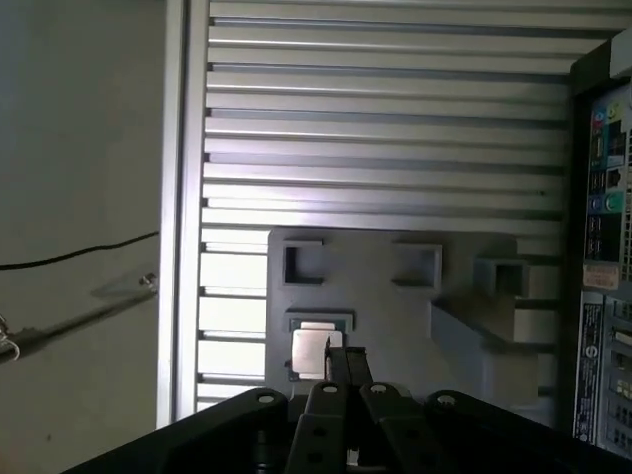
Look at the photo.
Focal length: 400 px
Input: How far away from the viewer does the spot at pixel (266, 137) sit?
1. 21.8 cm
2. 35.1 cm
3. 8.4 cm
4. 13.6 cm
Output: 2
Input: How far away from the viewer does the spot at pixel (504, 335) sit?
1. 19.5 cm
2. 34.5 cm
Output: 2
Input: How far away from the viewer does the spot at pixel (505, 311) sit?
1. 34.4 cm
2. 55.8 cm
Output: 1
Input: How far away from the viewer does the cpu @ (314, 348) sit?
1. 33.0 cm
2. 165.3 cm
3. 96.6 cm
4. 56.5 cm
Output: 1
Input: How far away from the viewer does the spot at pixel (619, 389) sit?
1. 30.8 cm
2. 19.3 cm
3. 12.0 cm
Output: 1
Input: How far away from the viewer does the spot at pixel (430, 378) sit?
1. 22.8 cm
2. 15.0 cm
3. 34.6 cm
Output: 3
